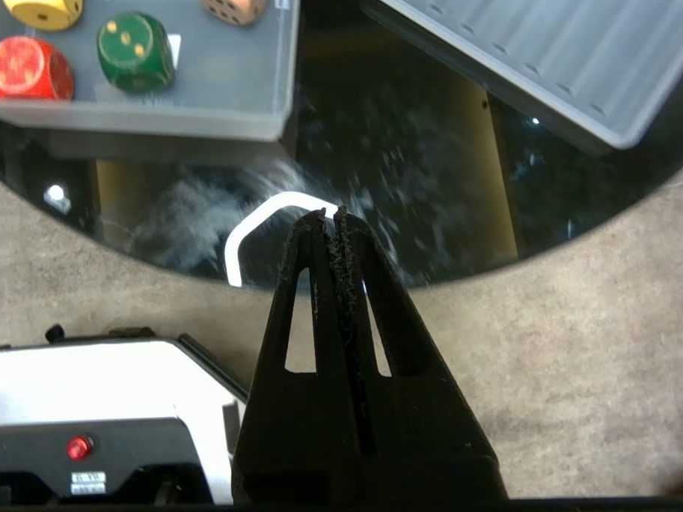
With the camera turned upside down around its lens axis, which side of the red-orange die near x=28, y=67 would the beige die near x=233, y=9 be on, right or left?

left

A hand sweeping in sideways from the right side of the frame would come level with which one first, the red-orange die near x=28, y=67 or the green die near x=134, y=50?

the green die

